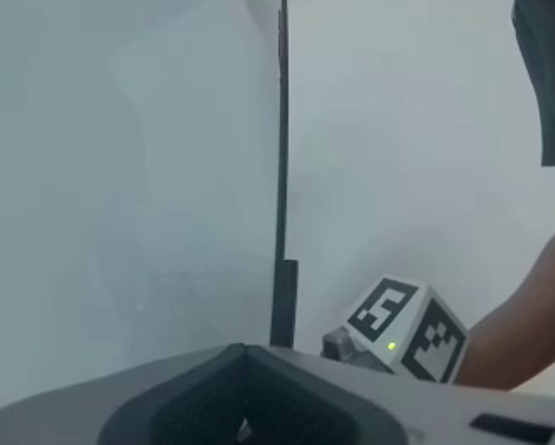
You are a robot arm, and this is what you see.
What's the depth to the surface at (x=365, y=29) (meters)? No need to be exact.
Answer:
About 0.76 m from the camera.
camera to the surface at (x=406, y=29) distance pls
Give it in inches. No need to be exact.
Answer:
Its depth is about 27 in.
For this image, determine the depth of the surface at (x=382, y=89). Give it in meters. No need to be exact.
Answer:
Looks like 0.68 m.
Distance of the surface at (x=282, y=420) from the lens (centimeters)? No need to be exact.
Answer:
Maybe 8 cm.
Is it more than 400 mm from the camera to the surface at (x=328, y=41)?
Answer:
yes
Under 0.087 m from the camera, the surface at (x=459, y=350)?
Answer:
no
